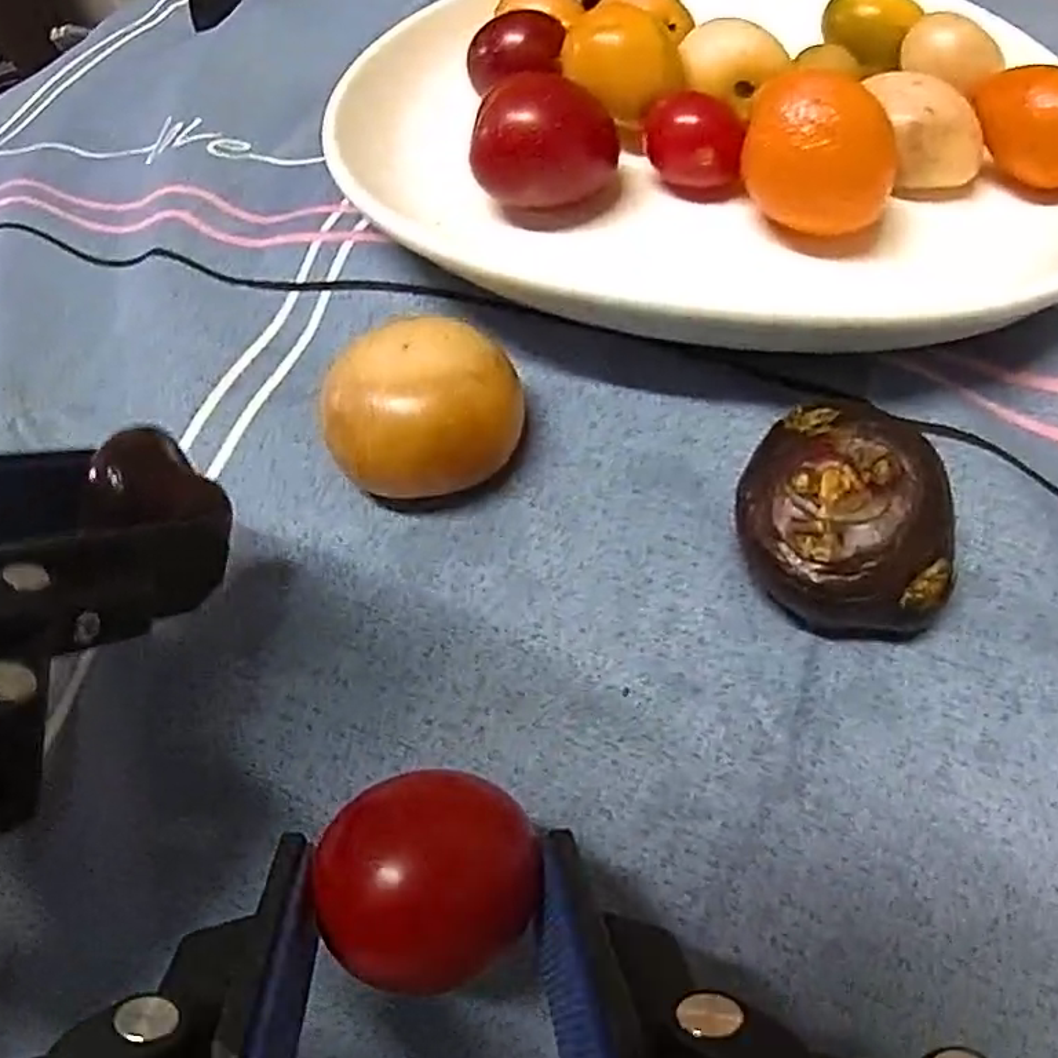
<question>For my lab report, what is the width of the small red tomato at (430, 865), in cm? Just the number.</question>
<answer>3.0</answer>
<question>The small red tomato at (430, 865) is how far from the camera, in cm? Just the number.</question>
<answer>10.2</answer>
